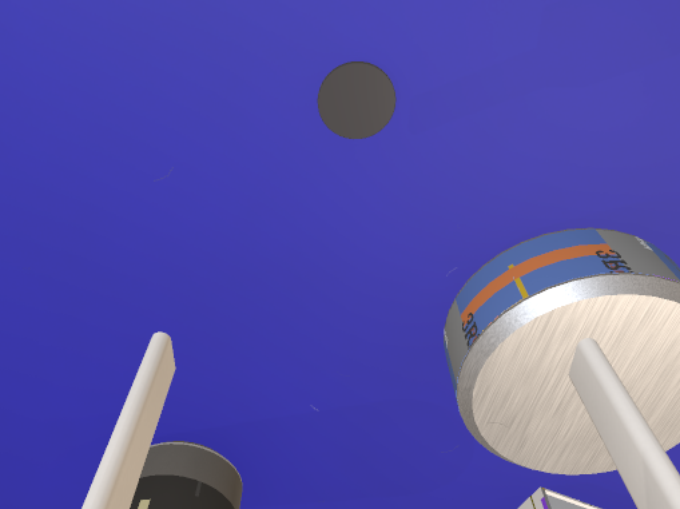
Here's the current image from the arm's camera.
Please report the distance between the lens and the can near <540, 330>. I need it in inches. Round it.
Roughly 7 in.
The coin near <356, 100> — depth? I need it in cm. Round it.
Roughly 17 cm.
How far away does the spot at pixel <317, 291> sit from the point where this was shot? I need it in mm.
Roughly 208 mm.
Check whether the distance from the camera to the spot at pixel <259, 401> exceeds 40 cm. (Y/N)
N.
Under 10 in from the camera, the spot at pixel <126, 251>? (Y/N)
Y.
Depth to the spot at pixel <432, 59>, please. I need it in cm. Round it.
Roughly 17 cm.
